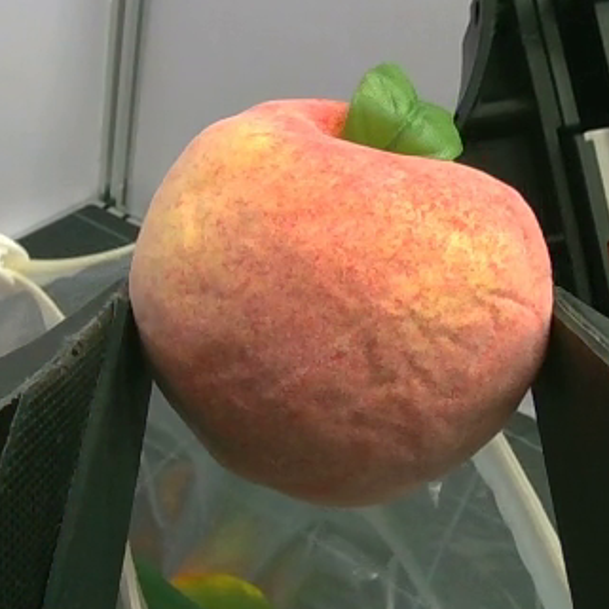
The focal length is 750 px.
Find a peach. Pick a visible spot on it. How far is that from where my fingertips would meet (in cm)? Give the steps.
Where the fingertips would meet: pixel (345, 304), depth: about 14.9 cm
Peach: pixel (342, 298), depth: about 9.8 cm
Forward = object depth - fingertip depth = 9.8 - 14.9 = -5.1 cm
Right of the fingertips: about 0.1 cm
Down from the fingertips: about -0.7 cm
Straight-line distance = sqrt(forward^2 + right^2 + down^2) = sqrt((-5.1)^2 + 0.1^2 + (-0.7)^2) = 5.1 cm
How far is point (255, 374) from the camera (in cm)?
9.8
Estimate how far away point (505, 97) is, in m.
0.207
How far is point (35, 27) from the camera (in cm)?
71.8
